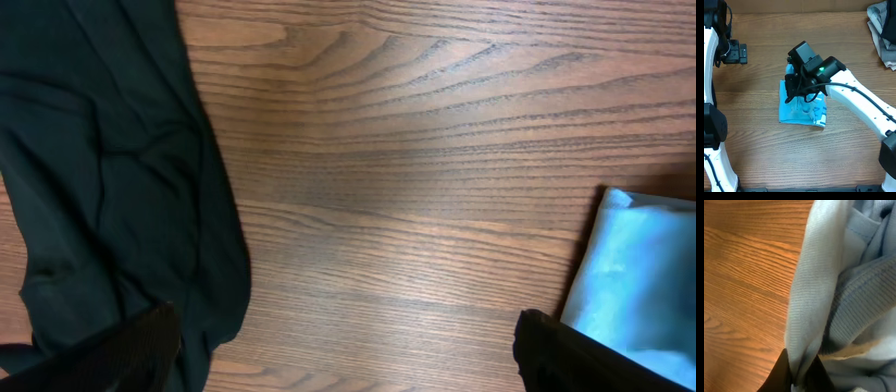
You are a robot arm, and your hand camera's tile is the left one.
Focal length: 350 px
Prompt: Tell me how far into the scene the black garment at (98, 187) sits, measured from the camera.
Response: Roughly 10.2 in from the viewpoint.

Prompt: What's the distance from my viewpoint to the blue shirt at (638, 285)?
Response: 9.7 in from the camera.

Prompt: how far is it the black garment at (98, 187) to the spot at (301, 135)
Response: The distance is about 6.2 in.

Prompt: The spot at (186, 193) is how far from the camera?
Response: About 10.1 in from the camera.

